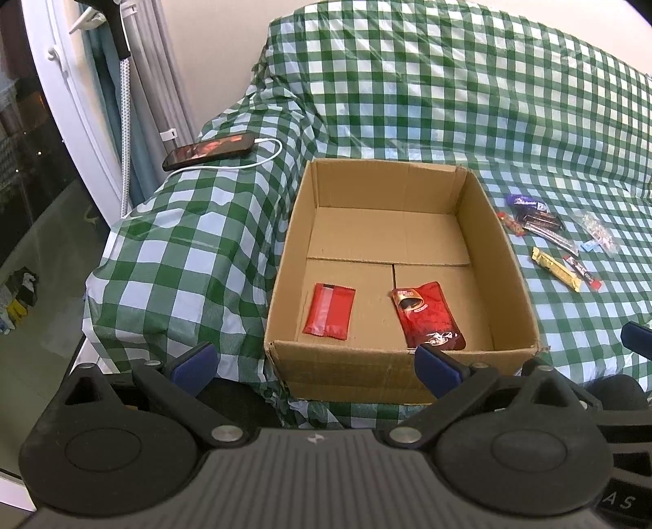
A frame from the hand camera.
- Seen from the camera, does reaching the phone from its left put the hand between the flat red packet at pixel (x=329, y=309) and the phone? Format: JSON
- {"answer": "no"}
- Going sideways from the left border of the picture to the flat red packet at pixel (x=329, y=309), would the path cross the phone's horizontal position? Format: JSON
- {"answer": "yes"}
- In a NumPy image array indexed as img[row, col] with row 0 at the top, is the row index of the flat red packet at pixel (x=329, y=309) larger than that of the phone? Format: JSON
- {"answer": "yes"}
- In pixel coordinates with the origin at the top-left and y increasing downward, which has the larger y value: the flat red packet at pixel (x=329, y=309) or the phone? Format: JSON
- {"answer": "the flat red packet"}
